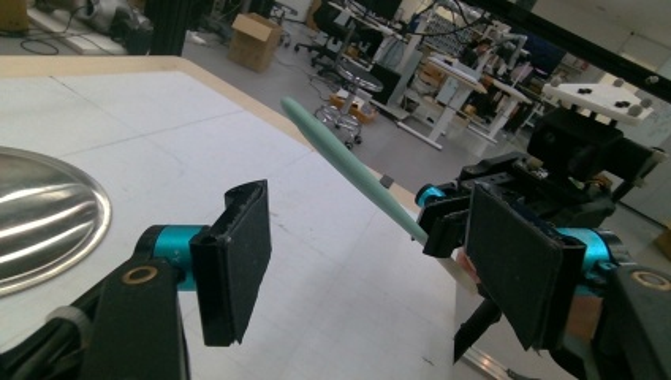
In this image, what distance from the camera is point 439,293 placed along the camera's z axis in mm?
361

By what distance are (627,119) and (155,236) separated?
0.223 metres

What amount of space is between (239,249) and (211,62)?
2.825 meters

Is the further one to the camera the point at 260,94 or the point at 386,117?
the point at 386,117

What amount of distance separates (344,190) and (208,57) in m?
2.586

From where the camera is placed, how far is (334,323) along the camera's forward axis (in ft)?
0.880

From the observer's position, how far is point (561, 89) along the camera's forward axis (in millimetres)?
201

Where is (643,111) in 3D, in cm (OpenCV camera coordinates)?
(16.5, -4.1, 18.1)

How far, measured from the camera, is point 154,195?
0.297 meters

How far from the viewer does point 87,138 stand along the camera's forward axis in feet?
1.048

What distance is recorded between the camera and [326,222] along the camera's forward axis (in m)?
0.379

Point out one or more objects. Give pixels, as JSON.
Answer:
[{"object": "handle", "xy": [348, 163]}]

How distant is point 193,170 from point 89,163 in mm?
89

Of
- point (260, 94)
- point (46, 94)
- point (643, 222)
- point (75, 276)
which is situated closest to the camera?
point (75, 276)

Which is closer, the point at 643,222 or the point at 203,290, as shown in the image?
the point at 203,290

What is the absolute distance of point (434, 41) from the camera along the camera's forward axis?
404.6cm

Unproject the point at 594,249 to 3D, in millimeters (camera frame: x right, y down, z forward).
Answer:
(55, 13, 72)

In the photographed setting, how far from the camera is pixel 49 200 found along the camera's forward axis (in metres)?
0.238
